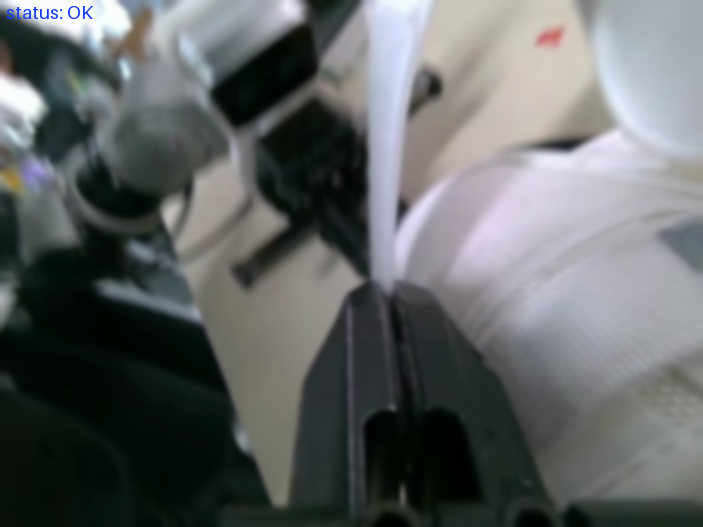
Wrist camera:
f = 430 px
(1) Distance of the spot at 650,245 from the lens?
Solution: 3.3 inches.
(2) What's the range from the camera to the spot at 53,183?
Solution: 11.2 inches.
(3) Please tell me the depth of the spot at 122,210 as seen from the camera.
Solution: 10.8 inches.
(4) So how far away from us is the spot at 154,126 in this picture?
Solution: 8.7 inches.
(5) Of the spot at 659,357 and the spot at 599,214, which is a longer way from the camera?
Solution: The spot at 599,214.
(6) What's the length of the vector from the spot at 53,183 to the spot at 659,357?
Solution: 13.3 inches.
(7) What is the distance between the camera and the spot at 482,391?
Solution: 2.5 inches.
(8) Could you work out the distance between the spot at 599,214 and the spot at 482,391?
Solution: 2.4 inches.
